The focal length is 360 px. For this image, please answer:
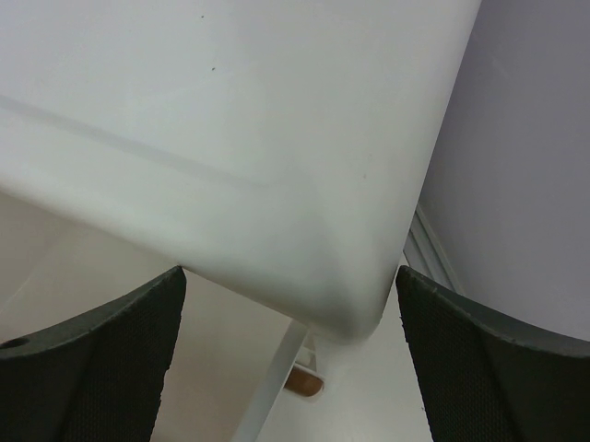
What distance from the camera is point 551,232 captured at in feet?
1.251

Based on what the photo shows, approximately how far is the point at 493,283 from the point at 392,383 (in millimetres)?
211

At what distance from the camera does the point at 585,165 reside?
320mm

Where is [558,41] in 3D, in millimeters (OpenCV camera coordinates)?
(232, -158, 313)

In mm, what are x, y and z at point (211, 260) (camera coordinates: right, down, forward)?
(-31, 15, 139)

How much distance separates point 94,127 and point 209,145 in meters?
0.058

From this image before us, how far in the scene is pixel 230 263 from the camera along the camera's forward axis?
0.138m

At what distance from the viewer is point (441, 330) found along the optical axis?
0.103 meters

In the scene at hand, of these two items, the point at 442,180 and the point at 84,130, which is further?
the point at 442,180

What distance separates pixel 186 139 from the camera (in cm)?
16.6

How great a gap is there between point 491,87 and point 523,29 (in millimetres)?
72

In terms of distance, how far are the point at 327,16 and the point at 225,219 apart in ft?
0.449

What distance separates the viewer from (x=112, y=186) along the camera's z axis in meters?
0.152

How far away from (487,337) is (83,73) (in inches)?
8.76

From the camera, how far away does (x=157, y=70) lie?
19.3 centimetres

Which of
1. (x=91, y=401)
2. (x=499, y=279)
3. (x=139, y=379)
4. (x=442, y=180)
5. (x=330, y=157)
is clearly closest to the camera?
(x=91, y=401)

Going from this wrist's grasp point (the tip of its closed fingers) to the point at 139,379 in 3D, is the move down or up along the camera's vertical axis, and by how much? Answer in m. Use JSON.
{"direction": "down", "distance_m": 0.025}

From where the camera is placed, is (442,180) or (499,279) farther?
(442,180)

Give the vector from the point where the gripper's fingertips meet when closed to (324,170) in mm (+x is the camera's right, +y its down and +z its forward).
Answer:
(15, -43, 7)

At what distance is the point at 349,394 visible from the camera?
1.763ft

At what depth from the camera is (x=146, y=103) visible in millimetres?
180

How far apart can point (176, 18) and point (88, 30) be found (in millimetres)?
54

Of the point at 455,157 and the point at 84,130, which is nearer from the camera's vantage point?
the point at 84,130

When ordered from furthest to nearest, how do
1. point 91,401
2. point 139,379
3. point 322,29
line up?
1. point 322,29
2. point 139,379
3. point 91,401

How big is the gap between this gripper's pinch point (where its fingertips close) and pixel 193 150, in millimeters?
69

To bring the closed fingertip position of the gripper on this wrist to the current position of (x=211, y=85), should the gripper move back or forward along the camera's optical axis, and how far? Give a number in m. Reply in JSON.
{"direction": "forward", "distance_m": 0.036}

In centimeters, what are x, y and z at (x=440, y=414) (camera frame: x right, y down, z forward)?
(4.3, 5.6, 10.4)
